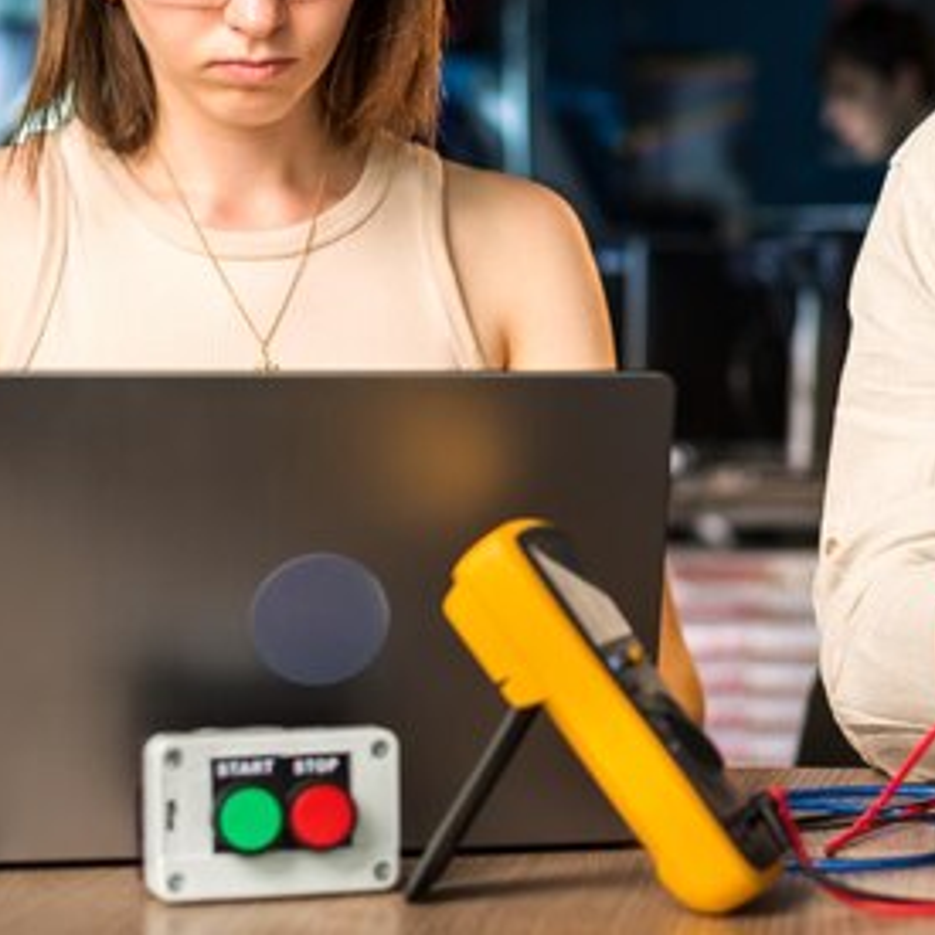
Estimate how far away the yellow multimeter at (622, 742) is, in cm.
126.7
